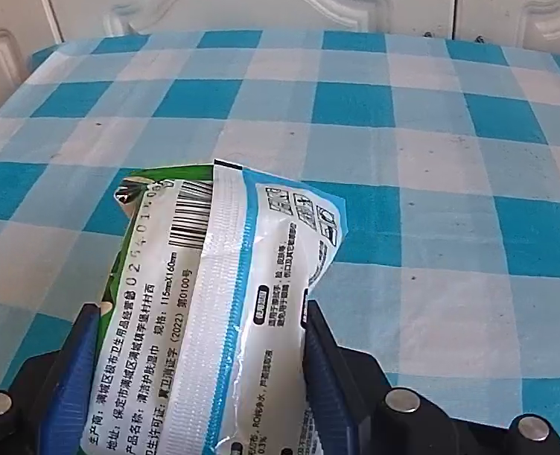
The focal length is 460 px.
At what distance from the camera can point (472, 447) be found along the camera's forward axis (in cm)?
7.6

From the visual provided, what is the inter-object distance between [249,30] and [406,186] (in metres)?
0.244

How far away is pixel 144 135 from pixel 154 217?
0.644ft

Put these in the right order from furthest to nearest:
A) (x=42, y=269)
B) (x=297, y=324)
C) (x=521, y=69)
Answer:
(x=521, y=69) > (x=42, y=269) > (x=297, y=324)

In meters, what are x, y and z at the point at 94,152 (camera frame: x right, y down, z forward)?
(-0.124, -0.050, 0.288)

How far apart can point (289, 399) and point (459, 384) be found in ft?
0.342

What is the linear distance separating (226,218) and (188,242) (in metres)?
0.012

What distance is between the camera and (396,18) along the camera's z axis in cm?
38.6

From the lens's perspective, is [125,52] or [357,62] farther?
[125,52]

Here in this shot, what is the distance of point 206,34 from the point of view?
1.329 ft

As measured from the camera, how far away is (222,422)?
3.83 inches

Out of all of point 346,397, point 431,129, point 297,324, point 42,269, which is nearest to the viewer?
point 346,397

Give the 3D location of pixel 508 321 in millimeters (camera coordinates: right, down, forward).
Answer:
(108, 44, 192)

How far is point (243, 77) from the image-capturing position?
0.343m

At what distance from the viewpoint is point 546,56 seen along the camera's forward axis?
36.4 centimetres

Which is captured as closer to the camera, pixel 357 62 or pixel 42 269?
pixel 42 269

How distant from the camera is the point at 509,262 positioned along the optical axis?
0.214 metres

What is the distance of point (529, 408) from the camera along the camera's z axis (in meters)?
0.162

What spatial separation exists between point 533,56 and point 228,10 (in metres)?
0.295

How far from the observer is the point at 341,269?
217 millimetres

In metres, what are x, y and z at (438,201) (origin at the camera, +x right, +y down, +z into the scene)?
(0.089, -0.013, 0.244)

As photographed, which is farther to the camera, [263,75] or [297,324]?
[263,75]

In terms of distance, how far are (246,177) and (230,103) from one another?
0.201 metres
